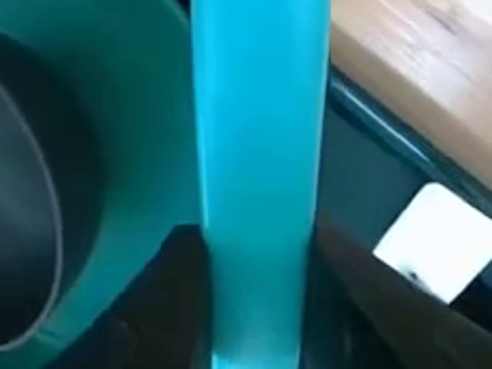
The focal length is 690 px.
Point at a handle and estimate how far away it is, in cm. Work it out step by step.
Position in the image: (257, 208)
Edges: (198, 147), (319, 147)
Span in pixels = 319 − 198 = 121 px
Actual span ≈ 1.8 cm
Distance from the camera = focal length × actual span / span in pixels = 690 × 1.8 / 121 = 10.3 cm
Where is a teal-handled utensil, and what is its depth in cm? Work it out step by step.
Position in the image: (257, 26)
Edges: (198, 147), (319, 147)
Span in pixels = 319 − 198 = 121 px
Actual span ≈ 1.8 cm
Distance from the camera = focal length × actual span / span in pixels = 690 × 1.8 / 121 = 10.3 cm
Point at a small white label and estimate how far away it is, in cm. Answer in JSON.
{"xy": [446, 242], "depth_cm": 26.9}
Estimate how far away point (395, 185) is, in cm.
28.8
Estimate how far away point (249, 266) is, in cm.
10.3
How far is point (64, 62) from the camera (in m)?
0.339
